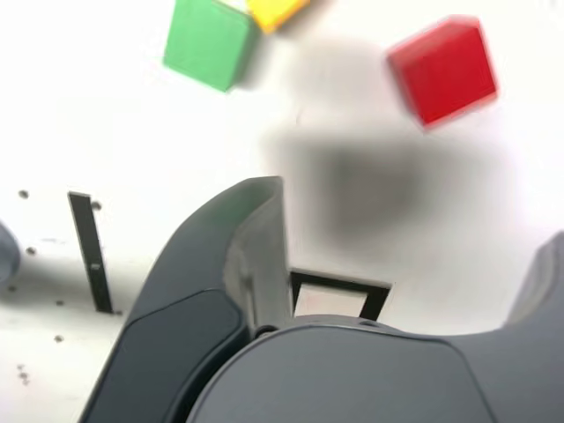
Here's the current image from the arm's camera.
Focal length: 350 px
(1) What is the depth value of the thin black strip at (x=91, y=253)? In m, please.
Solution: 0.322 m.
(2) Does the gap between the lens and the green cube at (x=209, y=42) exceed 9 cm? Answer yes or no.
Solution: Yes.
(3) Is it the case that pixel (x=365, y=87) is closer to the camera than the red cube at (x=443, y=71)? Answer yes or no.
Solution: No.
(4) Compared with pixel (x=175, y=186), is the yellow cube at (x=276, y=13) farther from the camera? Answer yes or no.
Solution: No.
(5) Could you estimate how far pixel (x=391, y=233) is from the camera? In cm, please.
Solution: 27.8 cm.
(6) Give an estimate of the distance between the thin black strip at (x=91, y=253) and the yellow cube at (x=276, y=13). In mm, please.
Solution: 270 mm.
